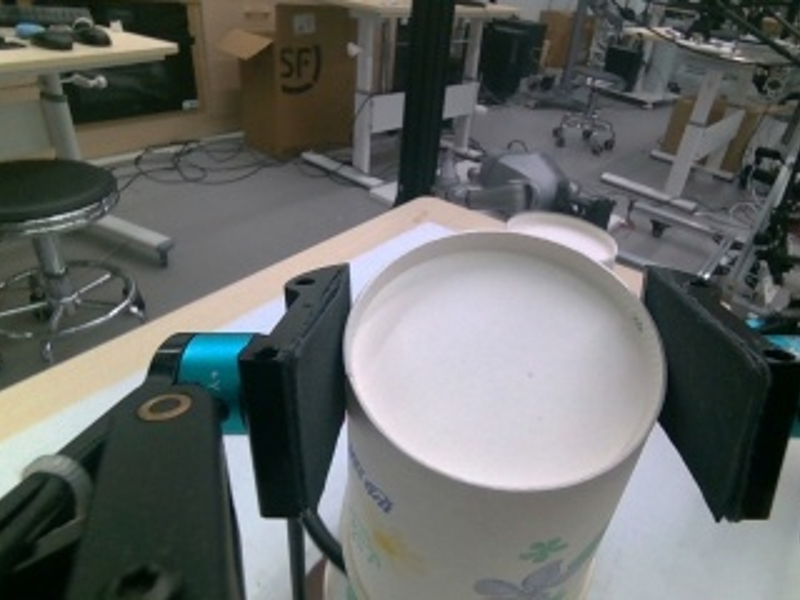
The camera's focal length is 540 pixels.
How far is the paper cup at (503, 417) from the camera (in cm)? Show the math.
Real size ≈ 4.7 cm
Edge pixels: (349, 413), (654, 421)
Size in pixels = √((654 - 349)² + (421 - 413)²) = 305 px
Distance = focal length · real size / size in pixels = 540 · 4.7 / 305 = 8.3 cm
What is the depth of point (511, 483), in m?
0.075
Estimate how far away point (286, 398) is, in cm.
7.4
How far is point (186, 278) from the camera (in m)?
1.661
